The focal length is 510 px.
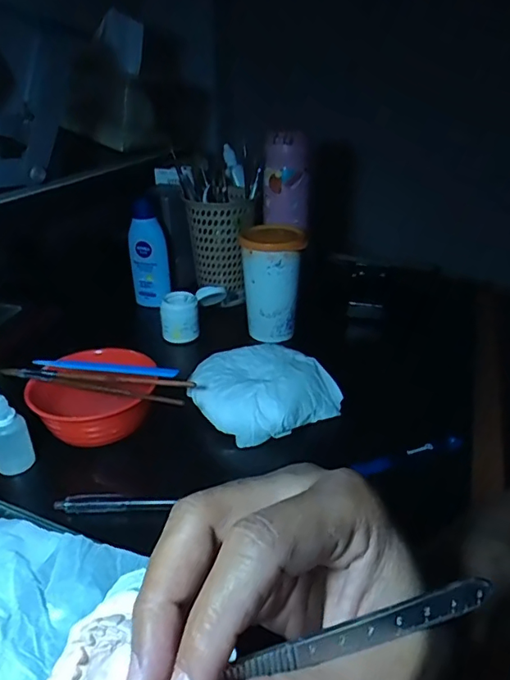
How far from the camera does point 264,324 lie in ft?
1.967

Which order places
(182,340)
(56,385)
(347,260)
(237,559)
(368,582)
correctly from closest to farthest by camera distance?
(237,559) < (368,582) < (56,385) < (182,340) < (347,260)

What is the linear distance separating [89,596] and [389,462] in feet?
0.790

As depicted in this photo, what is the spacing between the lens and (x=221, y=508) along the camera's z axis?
179mm

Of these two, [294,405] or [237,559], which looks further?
[294,405]

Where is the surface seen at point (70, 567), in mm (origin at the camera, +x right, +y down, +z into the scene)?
(-115, 141, 318)

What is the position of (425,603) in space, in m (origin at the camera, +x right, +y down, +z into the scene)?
(0.055, 0.086, 0.166)

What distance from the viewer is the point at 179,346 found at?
24.62 inches

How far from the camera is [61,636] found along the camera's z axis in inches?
11.38

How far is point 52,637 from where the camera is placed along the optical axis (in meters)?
0.287

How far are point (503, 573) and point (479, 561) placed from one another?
0.010 metres

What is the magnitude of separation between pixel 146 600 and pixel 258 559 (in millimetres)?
40

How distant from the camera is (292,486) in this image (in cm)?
19.2

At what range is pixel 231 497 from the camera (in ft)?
0.601

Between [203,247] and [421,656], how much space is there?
22.00 inches

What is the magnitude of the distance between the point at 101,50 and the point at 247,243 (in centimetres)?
40.6

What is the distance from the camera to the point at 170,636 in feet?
0.507

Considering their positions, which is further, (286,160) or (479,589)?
(286,160)

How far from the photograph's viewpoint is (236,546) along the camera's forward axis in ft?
0.501

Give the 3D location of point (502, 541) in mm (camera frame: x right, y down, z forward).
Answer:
(121, 99, 251)

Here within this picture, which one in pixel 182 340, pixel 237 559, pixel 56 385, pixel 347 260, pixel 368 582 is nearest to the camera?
pixel 237 559

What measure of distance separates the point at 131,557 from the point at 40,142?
42.5 centimetres

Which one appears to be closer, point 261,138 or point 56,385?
point 56,385
